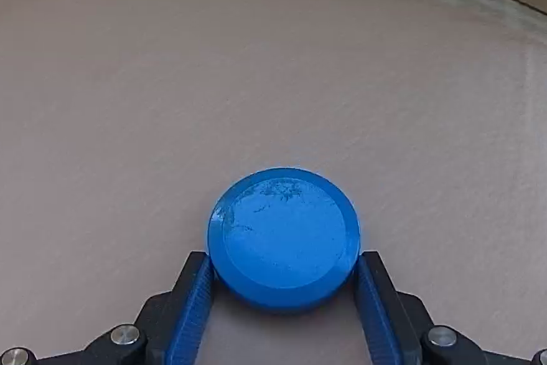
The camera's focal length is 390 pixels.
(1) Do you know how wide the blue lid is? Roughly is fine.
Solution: I'd put it at 47 mm.
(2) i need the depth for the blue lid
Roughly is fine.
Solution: That's 115 mm.
